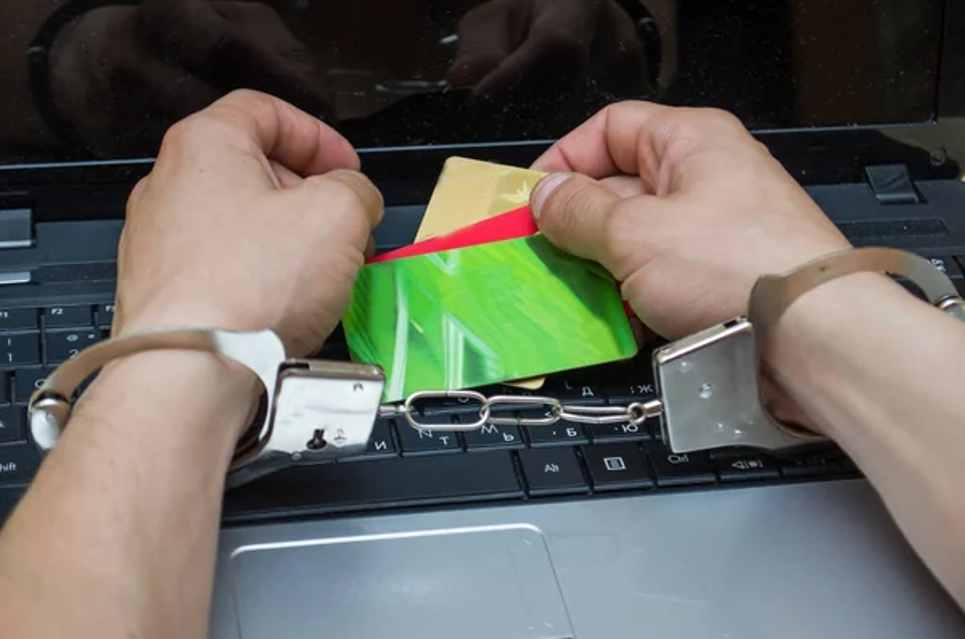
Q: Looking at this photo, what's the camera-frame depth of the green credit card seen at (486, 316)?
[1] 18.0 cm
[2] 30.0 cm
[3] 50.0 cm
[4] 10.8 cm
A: 3
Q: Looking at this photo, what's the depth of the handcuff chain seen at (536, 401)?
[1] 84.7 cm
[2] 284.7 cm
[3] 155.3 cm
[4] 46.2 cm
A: 4
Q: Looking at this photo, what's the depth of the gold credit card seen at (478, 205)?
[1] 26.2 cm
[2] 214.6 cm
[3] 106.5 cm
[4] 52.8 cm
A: 4
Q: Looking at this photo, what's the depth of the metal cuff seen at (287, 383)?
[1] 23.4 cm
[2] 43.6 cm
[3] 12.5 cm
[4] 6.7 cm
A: 2
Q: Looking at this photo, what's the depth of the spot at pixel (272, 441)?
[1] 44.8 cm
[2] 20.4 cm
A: 1
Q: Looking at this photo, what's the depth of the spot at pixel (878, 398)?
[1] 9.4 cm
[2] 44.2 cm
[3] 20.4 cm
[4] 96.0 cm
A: 2
